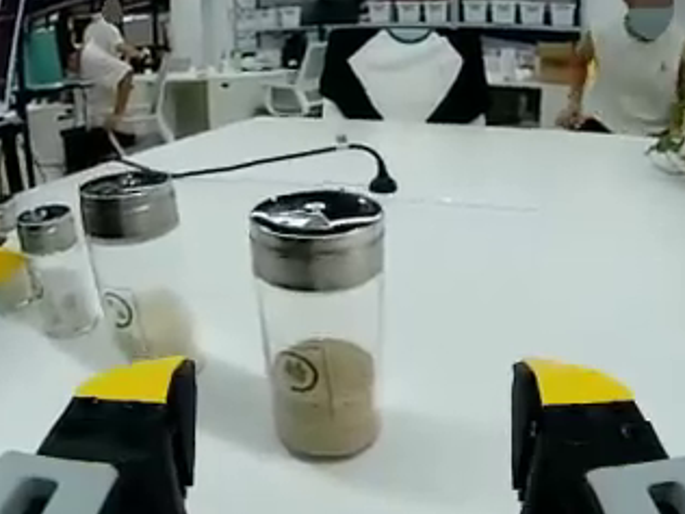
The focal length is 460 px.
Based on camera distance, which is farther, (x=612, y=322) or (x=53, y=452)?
(x=612, y=322)

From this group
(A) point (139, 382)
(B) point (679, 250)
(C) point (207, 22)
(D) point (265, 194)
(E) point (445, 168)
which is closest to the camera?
(A) point (139, 382)

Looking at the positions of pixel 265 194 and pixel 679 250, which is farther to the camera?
pixel 265 194

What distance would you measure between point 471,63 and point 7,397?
124.3 cm

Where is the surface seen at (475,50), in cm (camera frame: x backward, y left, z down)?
(-113.2, -37.3, -55.8)

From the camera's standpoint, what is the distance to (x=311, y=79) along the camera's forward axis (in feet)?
10.517

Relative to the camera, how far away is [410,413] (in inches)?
9.44

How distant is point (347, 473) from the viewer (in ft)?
0.664

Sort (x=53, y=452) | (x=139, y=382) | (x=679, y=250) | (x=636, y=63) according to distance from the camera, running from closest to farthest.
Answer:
1. (x=53, y=452)
2. (x=139, y=382)
3. (x=679, y=250)
4. (x=636, y=63)

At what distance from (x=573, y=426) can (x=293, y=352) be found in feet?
0.399

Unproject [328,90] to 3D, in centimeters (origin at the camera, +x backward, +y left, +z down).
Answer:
(-119.6, 4.0, -45.6)

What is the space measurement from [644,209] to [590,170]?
0.640ft

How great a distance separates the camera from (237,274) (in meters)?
0.392

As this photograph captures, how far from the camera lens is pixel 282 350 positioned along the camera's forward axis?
0.606ft

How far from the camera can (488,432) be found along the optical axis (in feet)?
0.722

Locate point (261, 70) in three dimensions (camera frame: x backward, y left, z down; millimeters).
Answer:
(-3797, 741, -1642)

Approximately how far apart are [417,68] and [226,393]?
1134mm

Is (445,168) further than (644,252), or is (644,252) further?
(445,168)

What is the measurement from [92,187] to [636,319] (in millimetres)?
368

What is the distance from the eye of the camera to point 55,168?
2.080 meters

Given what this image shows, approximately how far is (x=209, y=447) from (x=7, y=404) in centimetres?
13.5

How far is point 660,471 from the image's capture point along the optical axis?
0.190ft

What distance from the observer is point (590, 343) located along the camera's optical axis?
0.907 feet
